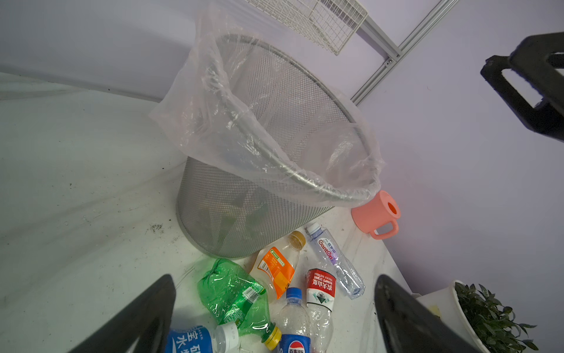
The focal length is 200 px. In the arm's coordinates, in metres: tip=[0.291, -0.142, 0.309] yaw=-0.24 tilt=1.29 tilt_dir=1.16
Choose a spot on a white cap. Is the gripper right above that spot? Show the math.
White cap: at (228, 329)
Spot straight below the gripper: (164, 350)
Gap right in the image ≈ 0.069 m
Gap up in the image ≈ 0.021 m
Image right, in the arm's axes = (cos(yaw), sin(yaw)) = (cos(-0.24), sin(-0.24)) = (0.971, -0.238)
Image up, in the arm's axes = (-sin(yaw), cos(yaw)) = (0.238, 0.971)
Move = gap right × image right + gap up × image up = 0.069 × (0.971, -0.238) + 0.021 × (0.238, 0.971) = (0.072, 0.004) m
Target = tip + move = (0.291, -0.142) + (0.072, 0.004) = (0.363, -0.138) m
Distance to move = √(0.072² + 0.004²) = 0.072 m
Lined up (within 0.02 m)? 0.072 ≥ 0.02, so no
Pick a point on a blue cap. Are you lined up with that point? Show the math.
Blue cap: at (294, 292)
Spot straight below the gripper: (164, 350)
Gap right in the image ≈ 0.194 m
Gap up in the image ≈ 0.083 m
Image right, in the arm's axes = (cos(yaw), sin(yaw)) = (cos(-0.24), sin(-0.24)) = (0.971, -0.238)
Image up, in the arm's axes = (-sin(yaw), cos(yaw)) = (0.238, 0.971)
Move = gap right × image right + gap up × image up = 0.194 × (0.971, -0.238) + 0.083 × (0.238, 0.971) = (0.208, 0.034) m
Target = tip + move = (0.291, -0.142) + (0.208, 0.034) = (0.499, -0.108) m
Distance to move = √(0.208² + 0.034²) = 0.211 m
Lined up (within 0.02 m)? 0.211 ≥ 0.02, so no
